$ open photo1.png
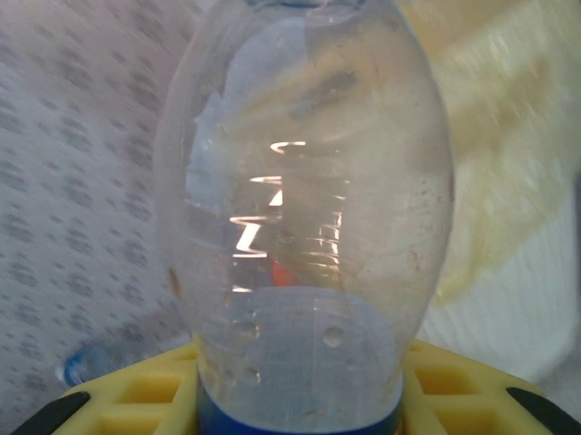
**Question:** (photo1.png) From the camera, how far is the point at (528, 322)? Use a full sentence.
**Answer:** The camera is separated from the point at (528, 322) by 0.269 m.

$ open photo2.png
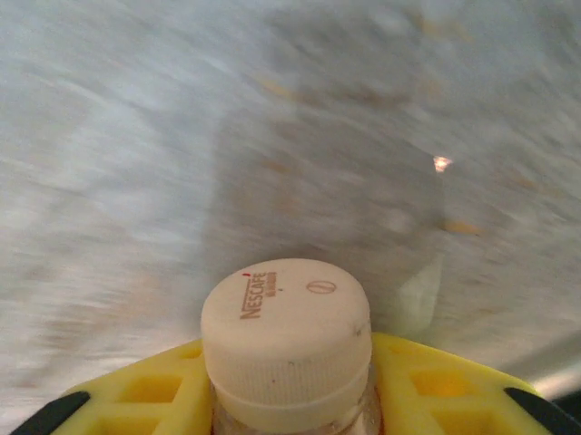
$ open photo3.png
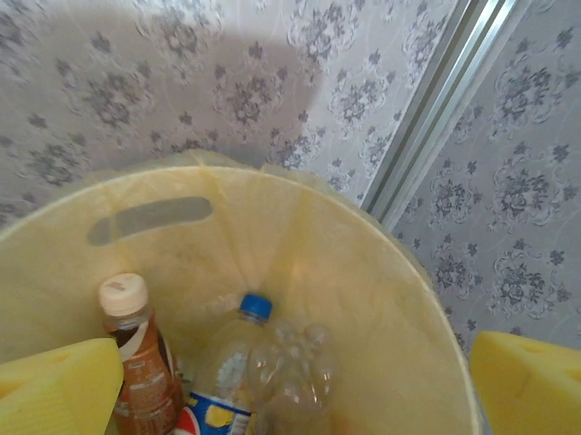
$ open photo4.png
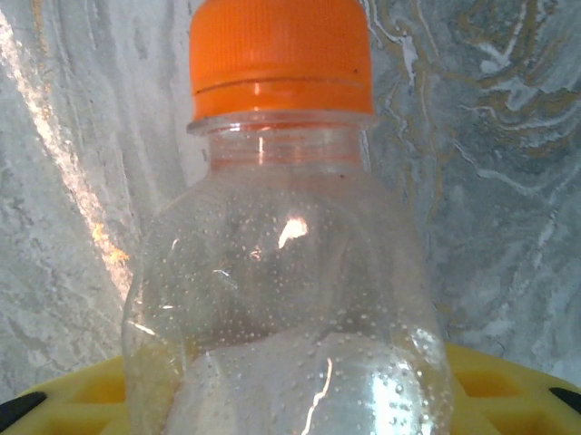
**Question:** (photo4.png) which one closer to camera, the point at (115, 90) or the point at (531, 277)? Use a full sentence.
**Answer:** Of the point at (115, 90) and the point at (531, 277), the lower depth value goes to the point at (115, 90).

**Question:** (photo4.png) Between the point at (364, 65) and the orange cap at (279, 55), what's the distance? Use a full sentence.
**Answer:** The point at (364, 65) and the orange cap at (279, 55) sit about 0.019 m from each other.

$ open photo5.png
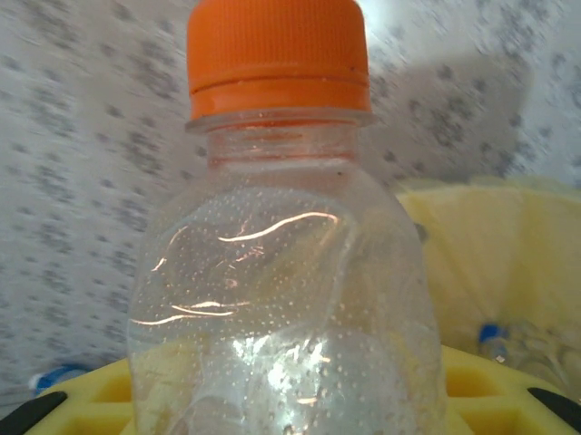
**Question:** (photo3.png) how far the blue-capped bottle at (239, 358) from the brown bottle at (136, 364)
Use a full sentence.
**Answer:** The straight-line distance between the blue-capped bottle at (239, 358) and the brown bottle at (136, 364) is 0.096 m.

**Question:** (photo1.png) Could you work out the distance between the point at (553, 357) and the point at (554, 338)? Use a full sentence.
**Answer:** From the point at (553, 357) to the point at (554, 338) it is 0.026 m.

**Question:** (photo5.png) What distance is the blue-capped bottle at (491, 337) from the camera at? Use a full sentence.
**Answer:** Along the camera's viewing axis, the blue-capped bottle at (491, 337) is 0.301 m out.

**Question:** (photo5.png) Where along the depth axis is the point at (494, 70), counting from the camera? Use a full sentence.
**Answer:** From the look of it, the point at (494, 70) is 0.294 m from the camera.

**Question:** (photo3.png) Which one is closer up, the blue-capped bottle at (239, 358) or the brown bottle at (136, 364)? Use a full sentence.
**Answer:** In the comparison between the blue-capped bottle at (239, 358) and the brown bottle at (136, 364), the closer to the camera is the brown bottle.

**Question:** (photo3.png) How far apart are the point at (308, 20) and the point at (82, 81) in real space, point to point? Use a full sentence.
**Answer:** The point at (308, 20) and the point at (82, 81) sit about 0.184 m from each other.

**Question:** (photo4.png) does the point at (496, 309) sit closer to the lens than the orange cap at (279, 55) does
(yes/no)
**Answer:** no

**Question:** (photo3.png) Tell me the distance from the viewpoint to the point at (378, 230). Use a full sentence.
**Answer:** In camera coordinates, the point at (378, 230) has a depth of 0.234 m.

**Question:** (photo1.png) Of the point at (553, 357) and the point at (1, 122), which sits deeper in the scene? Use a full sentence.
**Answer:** Out of the point at (553, 357) and the point at (1, 122), the one further from the camera is the point at (1, 122).

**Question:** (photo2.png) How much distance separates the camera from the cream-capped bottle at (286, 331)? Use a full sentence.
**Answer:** The depth of the cream-capped bottle at (286, 331) is 0.064 m.

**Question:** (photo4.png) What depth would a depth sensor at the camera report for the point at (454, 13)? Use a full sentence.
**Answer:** The point at (454, 13) has a depth from the camera of 0.087 m.

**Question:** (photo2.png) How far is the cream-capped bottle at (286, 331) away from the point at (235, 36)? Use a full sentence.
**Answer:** The distance from the cream-capped bottle at (286, 331) to the point at (235, 36) is 0.056 m.

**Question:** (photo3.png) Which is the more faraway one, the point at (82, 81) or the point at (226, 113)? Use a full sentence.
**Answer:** Of the pair the point at (82, 81) and the point at (226, 113), the one farther out is the point at (226, 113).

